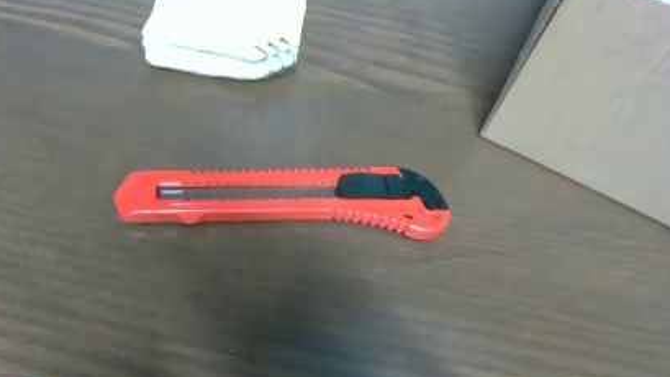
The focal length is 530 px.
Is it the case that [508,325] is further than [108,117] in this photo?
No

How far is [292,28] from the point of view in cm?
29.2

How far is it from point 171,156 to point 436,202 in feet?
0.410

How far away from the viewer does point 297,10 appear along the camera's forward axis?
30.3 centimetres

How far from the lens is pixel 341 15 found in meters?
0.341

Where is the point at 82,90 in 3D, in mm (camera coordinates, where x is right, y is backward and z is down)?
(-127, -262, -49)

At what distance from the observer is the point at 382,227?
243 millimetres

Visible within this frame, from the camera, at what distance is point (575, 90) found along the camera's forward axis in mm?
251

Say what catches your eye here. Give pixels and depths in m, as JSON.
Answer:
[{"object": "red utility knife", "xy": [282, 202], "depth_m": 0.232}]

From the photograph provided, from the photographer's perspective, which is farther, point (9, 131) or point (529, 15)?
point (529, 15)

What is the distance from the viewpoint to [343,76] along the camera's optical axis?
305 mm

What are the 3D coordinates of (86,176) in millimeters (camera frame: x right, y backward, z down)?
(-111, -231, -6)

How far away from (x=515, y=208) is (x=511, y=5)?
0.181 m

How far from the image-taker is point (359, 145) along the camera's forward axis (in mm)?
275

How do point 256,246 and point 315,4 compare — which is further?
point 315,4

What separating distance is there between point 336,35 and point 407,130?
8.1 cm

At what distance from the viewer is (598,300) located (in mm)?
245

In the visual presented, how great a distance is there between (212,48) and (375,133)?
94mm
